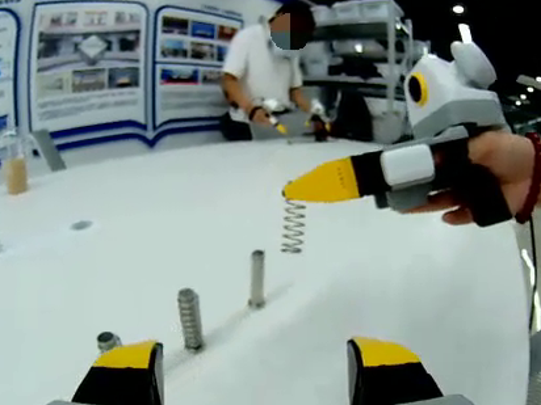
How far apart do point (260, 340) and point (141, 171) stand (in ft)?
2.288

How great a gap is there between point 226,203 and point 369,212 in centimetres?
27.4

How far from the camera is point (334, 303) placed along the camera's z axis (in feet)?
0.862

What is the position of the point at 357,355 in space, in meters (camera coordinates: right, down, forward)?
(0.035, 0.060, 0.094)

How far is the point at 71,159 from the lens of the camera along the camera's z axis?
168.3cm

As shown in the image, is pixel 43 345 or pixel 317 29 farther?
pixel 317 29

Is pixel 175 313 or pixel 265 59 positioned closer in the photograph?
pixel 175 313

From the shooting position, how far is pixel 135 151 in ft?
6.821

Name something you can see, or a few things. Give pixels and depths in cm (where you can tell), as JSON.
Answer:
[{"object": "spring", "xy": [292, 226]}, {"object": "person", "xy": [263, 75], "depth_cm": 153.5}]

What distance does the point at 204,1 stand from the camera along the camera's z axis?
2053 mm

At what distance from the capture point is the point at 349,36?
2400 millimetres

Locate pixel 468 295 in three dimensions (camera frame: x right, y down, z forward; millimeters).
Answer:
(243, 109, 263)

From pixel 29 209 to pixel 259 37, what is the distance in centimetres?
149.4

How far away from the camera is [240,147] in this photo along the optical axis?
1.229m

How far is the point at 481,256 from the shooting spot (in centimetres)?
35.4

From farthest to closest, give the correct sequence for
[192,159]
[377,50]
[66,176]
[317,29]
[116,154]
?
[377,50]
[317,29]
[116,154]
[192,159]
[66,176]

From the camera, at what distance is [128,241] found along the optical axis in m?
0.356

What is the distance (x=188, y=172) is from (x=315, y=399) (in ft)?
2.230
